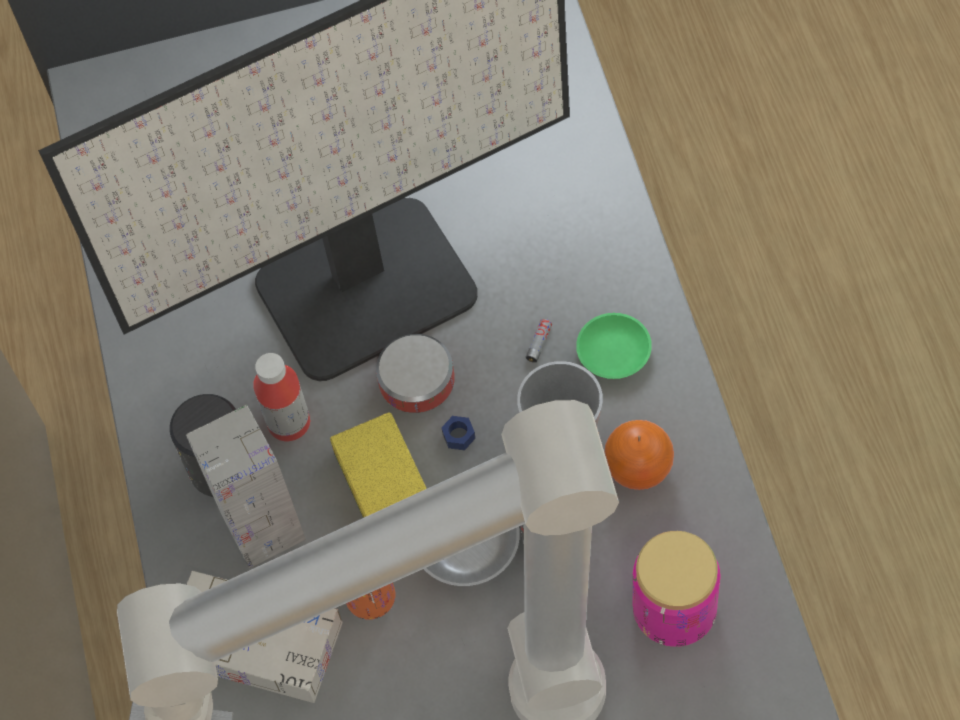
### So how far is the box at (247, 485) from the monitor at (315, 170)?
0.33 metres

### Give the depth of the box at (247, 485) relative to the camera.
1.96 metres

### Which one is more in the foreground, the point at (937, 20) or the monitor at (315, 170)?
the monitor at (315, 170)

